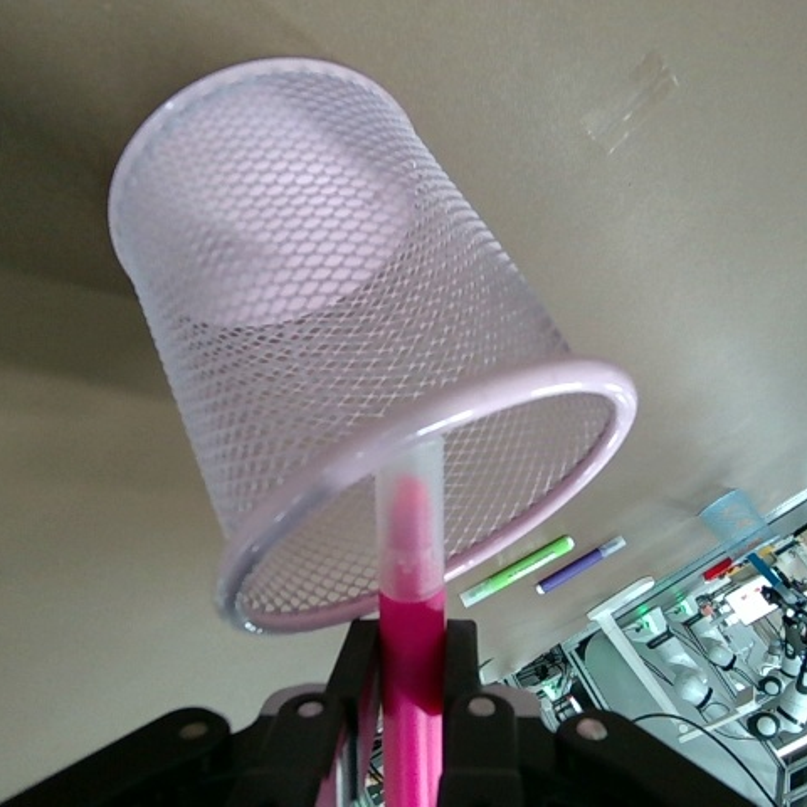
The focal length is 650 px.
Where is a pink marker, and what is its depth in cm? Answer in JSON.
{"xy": [411, 483], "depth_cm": 11.8}
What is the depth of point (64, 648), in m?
0.325
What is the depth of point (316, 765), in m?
0.096
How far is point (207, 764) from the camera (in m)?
0.106
